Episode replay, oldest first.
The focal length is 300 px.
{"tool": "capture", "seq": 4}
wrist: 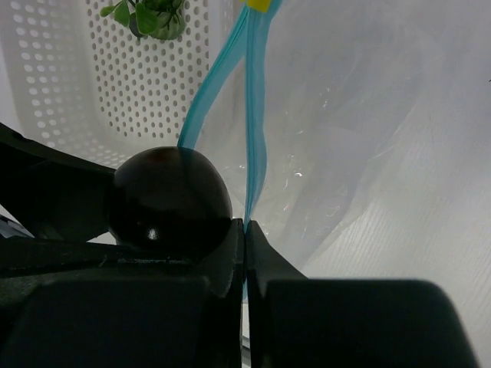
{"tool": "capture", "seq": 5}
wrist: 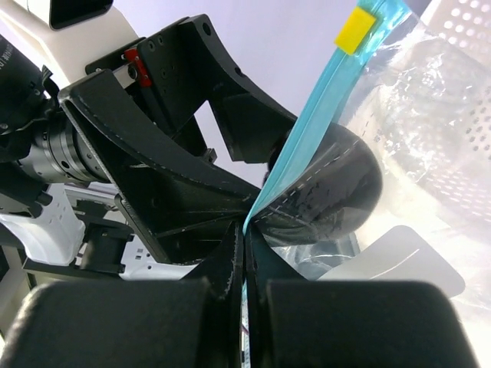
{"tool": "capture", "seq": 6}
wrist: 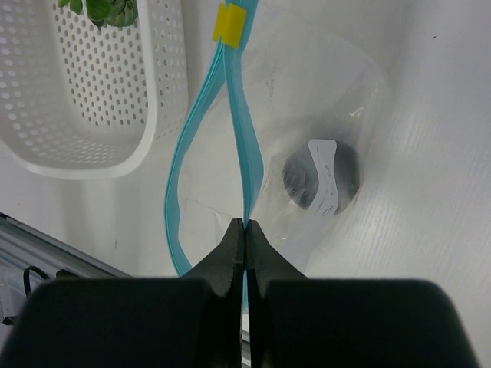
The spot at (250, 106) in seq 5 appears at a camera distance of 19.3 cm.
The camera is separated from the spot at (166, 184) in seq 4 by 13.0 cm.
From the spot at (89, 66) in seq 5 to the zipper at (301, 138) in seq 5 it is 10.4 cm.
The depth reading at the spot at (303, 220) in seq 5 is 14.1 cm.
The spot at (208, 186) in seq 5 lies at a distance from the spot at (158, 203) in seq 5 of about 3.5 cm.
